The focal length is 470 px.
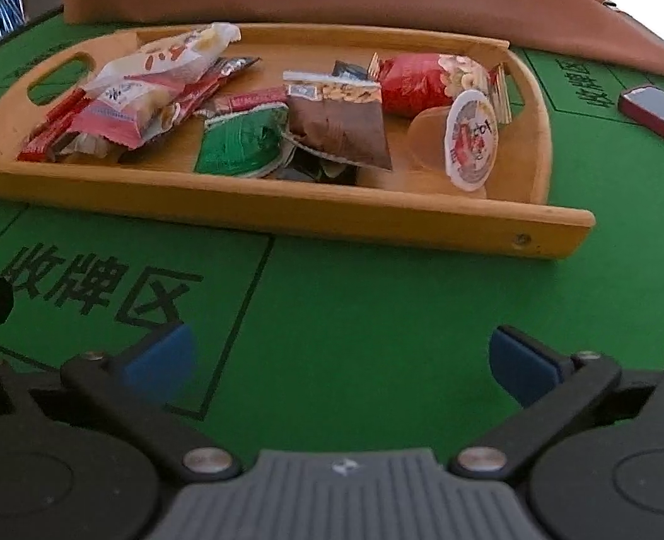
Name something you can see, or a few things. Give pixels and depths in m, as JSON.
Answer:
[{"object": "green packet", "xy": [236, 139], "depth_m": 0.222}, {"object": "red bag", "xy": [416, 82], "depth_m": 0.244}, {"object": "jelly cup", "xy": [470, 142], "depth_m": 0.207}, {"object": "brown packet", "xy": [347, 123], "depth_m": 0.216}]

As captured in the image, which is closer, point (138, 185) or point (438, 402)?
point (438, 402)

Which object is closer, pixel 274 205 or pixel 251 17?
pixel 274 205

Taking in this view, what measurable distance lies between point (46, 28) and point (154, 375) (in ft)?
2.34

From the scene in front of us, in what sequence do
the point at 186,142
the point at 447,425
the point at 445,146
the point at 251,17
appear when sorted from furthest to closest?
the point at 251,17 → the point at 186,142 → the point at 445,146 → the point at 447,425

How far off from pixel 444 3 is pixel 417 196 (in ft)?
1.15

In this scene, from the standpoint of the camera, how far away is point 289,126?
0.22 m

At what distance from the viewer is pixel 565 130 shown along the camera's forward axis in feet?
0.95

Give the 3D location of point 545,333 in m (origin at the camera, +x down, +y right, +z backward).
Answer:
(0.027, 0.084, -0.172)

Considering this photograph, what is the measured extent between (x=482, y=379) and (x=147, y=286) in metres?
0.14

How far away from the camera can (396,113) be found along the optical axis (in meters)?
0.26

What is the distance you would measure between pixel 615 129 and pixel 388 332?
0.26 metres

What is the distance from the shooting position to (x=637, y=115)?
0.994ft

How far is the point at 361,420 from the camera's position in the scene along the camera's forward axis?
149mm

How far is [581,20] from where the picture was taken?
39.3cm

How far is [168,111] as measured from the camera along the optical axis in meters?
0.25

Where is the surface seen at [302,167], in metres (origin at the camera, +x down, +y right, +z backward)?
(-0.049, -0.014, -0.220)

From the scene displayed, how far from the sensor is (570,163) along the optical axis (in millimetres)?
259
